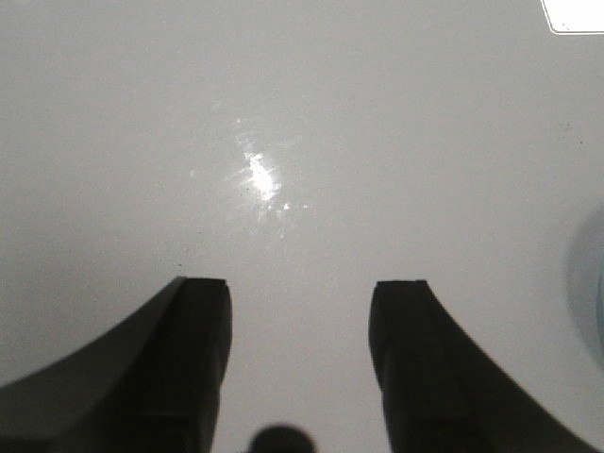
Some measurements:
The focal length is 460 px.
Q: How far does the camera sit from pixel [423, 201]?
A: 374 millimetres
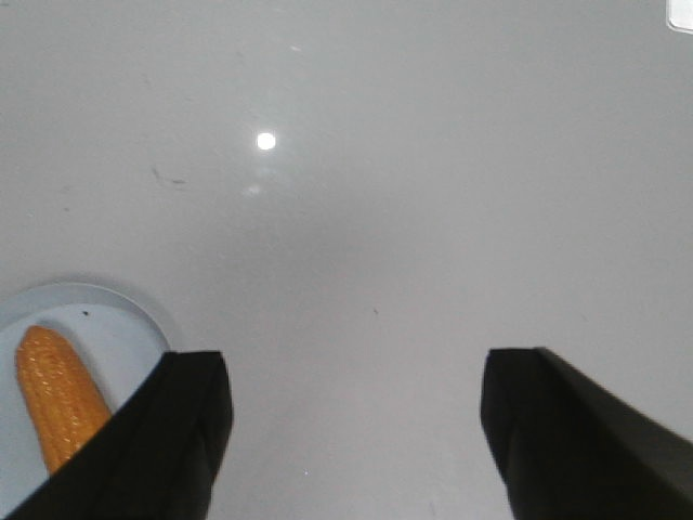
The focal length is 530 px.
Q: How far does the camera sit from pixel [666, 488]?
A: 67 millimetres
